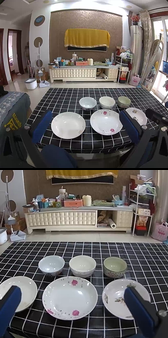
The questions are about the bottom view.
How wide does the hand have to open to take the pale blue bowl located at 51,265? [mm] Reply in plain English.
To fit around the pale blue bowl located at 51,265, the fingers should spread 112 millimeters.
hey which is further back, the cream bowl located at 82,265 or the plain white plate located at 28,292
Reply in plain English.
Between the cream bowl located at 82,265 and the plain white plate located at 28,292, the one lying at greater depth is the cream bowl.
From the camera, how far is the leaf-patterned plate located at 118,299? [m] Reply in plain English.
The leaf-patterned plate located at 118,299 sits 0.394 meters from the camera.
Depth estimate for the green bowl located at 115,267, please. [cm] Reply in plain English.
The estimated depth of the green bowl located at 115,267 from the camera is 52.5 centimeters.
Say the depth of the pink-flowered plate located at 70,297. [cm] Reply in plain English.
The pink-flowered plate located at 70,297 has a depth from the camera of 42.1 centimeters.
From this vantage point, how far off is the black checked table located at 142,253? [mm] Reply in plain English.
The camera is separated from the black checked table located at 142,253 by 640 millimeters.
